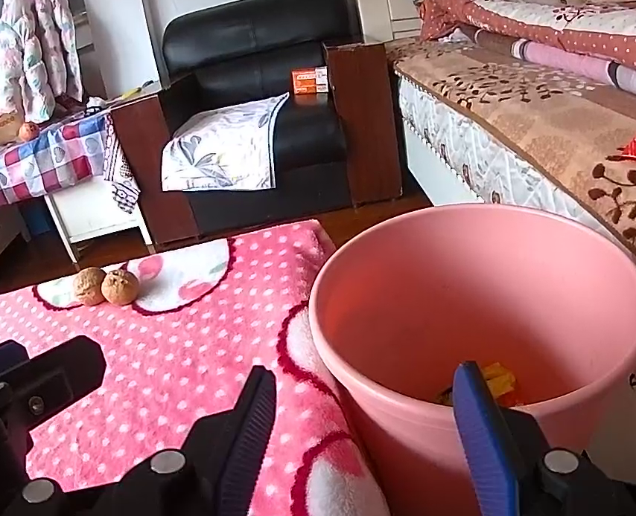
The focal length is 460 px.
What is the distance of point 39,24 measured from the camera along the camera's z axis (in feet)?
4.78

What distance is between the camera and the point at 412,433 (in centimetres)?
22.9

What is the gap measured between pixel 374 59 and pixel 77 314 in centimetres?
118.2

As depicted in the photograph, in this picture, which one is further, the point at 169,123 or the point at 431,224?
the point at 169,123

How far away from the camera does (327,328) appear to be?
11.63 inches

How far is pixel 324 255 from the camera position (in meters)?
0.41

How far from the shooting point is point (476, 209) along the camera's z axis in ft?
1.19

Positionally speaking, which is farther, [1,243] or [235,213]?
[1,243]

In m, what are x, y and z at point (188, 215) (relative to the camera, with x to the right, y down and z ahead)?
(-0.450, -0.147, 1.549)

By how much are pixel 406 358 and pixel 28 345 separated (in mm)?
363

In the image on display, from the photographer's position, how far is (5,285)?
1678 millimetres

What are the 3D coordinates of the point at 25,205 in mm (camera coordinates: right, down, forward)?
(-1507, -263, 1999)

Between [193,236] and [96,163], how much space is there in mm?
443

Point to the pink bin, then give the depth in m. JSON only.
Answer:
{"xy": [480, 301], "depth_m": 0.393}

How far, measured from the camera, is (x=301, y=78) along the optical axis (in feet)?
5.38

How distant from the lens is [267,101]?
1579 millimetres

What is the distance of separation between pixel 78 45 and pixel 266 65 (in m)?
0.96
